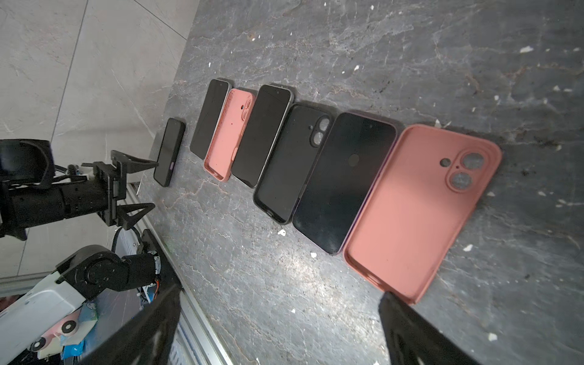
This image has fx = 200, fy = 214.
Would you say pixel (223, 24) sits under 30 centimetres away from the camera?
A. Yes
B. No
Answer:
B
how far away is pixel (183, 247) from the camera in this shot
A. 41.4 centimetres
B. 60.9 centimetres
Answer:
A
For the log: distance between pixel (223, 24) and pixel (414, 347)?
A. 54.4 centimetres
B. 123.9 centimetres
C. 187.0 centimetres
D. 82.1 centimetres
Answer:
A
